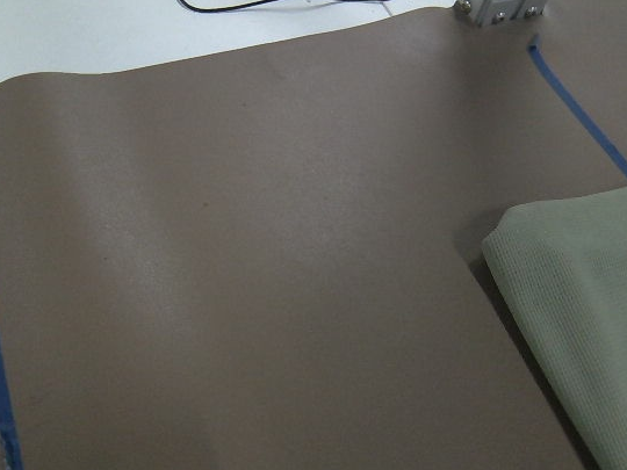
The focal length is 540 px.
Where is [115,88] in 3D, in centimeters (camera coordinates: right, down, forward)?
(-12.6, -9.3, 34.4)

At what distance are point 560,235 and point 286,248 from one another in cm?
16.7

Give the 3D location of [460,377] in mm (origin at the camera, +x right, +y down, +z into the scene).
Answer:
(75, 73, 278)

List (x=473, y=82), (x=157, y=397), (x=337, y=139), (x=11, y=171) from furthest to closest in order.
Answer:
1. (x=473, y=82)
2. (x=337, y=139)
3. (x=11, y=171)
4. (x=157, y=397)

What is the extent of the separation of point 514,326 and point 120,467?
212 millimetres

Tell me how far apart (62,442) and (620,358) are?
0.938 feet

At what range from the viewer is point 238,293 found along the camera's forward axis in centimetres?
28.4

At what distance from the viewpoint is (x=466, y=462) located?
0.838 ft

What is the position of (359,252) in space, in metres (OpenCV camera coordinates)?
(0.026, 0.010, 0.307)

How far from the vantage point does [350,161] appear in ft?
1.12

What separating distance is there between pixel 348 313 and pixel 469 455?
0.293 feet

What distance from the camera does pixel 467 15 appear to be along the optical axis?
16.71 inches

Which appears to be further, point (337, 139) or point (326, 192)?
point (337, 139)

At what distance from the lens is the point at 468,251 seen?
0.32 meters

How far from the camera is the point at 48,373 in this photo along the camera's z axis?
24.9 centimetres

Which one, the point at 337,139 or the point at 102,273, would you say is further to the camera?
the point at 337,139

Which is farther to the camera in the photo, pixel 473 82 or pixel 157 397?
pixel 473 82

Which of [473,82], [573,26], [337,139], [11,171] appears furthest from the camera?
[573,26]

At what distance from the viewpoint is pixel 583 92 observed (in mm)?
406

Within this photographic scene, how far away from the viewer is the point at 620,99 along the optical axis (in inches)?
16.08

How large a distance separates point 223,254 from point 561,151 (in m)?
0.24

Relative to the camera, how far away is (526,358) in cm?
28.9

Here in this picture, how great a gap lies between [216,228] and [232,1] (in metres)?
0.36
